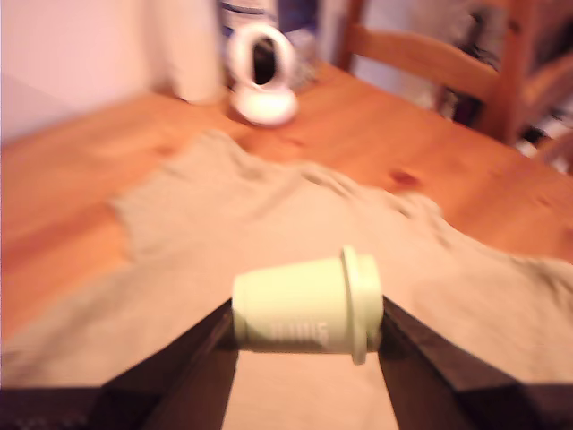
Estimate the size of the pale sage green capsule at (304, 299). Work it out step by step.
True span: about 4.4 cm
Endpoints: (233, 291), (382, 309)
Span in the image = sqrt((382 - 233)^2 + (309 - 291)^2) = 150 px
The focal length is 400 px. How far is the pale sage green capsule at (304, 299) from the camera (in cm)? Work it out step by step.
Depth = focal length * true span / span in the image = 400 * 4.4 / 150 = 11.7 cm
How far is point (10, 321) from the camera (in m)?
0.344
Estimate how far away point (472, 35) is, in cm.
118.8
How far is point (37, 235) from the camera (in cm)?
41.2
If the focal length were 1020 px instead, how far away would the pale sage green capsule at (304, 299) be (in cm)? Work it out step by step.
Depth = focal length * true span / span in the image = 1020 * 4.4 / 150 = 29.9 cm
